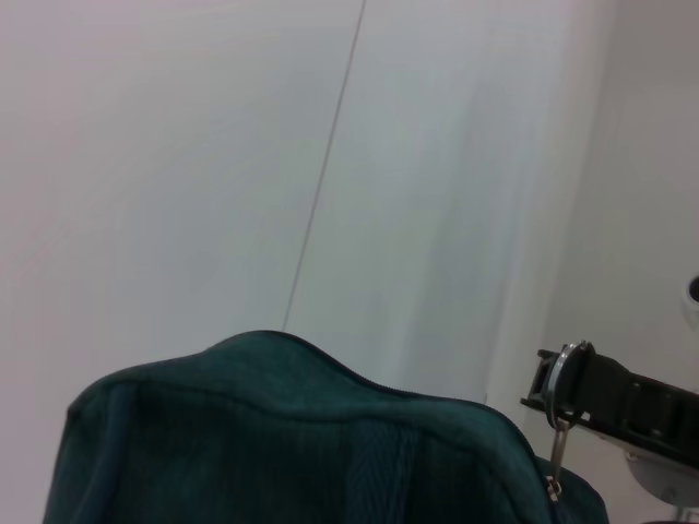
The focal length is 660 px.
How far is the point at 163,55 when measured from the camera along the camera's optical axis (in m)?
0.49

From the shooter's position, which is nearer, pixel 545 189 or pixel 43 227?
pixel 43 227

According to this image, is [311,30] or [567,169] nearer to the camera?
[311,30]

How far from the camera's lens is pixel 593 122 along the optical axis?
1464 millimetres

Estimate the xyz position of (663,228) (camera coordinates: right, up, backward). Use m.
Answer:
(0.655, 0.075, -1.371)

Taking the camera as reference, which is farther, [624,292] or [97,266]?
[624,292]

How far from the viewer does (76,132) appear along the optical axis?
445 mm

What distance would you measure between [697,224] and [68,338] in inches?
49.71

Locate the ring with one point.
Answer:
[563,380]

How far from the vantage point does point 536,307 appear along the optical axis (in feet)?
4.49

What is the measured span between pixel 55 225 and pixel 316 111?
0.969 ft

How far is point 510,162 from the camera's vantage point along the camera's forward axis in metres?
1.10

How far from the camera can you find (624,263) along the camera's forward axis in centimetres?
139.3

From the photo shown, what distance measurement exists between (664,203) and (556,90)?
0.37 m

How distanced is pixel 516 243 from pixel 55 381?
35.36 inches

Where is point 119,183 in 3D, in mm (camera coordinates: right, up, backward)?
(-160, 59, -480)

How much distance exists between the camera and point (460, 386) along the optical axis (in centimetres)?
110.1

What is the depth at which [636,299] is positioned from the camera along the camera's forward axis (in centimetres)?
136.8
